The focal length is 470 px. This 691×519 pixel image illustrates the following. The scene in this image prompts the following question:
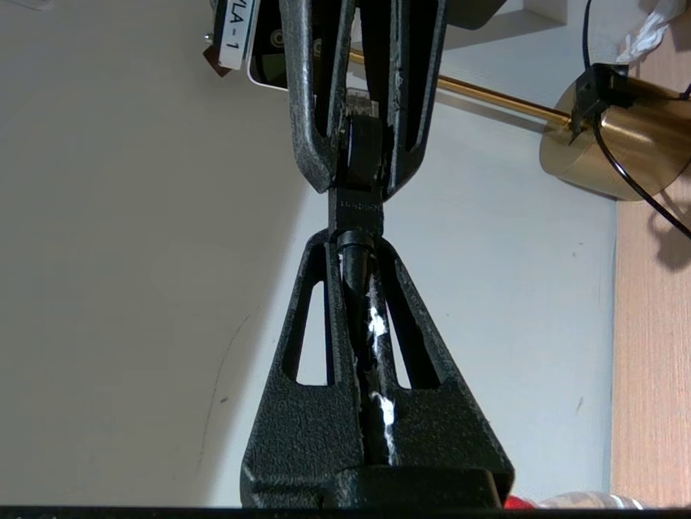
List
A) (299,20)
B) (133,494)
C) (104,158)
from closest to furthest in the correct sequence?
(299,20)
(133,494)
(104,158)

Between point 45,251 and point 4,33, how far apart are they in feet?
0.884

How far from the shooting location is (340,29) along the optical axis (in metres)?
0.112

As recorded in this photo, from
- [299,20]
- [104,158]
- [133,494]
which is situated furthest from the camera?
[104,158]

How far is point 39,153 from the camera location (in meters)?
0.462

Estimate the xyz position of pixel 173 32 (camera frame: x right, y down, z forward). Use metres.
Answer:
(-0.206, -0.269, 0.543)

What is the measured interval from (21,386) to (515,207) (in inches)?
21.54

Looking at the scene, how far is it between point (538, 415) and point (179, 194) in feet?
1.427

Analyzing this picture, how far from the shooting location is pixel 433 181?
55.4 cm

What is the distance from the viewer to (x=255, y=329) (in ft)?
1.493

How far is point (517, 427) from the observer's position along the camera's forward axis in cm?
48.1

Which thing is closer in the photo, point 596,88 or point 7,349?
point 7,349

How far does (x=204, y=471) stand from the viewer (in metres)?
0.403

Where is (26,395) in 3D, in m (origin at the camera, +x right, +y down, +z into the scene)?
(-0.285, 0.121, 0.391)

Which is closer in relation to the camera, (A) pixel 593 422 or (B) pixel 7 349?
(B) pixel 7 349

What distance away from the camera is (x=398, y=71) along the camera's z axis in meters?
0.117

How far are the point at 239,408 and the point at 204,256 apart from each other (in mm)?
154

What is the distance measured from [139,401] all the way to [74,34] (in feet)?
1.379

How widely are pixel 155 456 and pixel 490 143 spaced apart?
0.504m

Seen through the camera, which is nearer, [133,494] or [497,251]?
[133,494]

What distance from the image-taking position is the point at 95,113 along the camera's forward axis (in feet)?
1.606

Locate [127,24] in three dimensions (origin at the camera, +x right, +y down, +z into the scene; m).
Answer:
(-0.258, -0.277, 0.533)

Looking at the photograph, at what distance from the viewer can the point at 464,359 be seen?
1.613 feet
